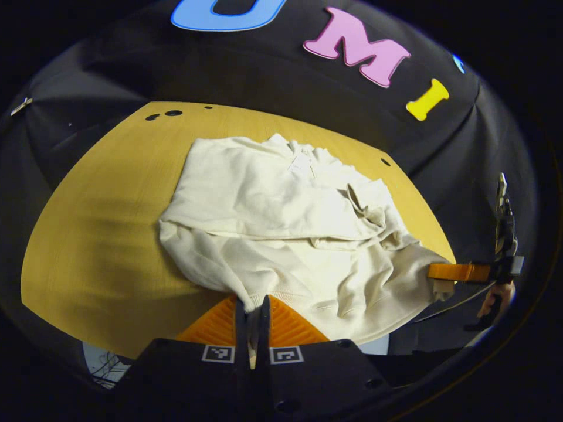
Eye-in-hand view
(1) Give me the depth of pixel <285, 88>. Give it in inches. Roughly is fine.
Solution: 19
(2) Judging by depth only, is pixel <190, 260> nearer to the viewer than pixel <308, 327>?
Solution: no
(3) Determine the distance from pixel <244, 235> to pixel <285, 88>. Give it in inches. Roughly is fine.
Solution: 22
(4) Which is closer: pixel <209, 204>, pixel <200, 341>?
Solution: pixel <200, 341>
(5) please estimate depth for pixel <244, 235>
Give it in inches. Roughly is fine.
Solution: 9
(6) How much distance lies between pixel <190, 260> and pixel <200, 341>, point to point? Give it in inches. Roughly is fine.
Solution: 4
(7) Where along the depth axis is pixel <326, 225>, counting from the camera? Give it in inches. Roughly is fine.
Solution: 10
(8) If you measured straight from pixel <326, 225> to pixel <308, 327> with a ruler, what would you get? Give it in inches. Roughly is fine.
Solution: 7
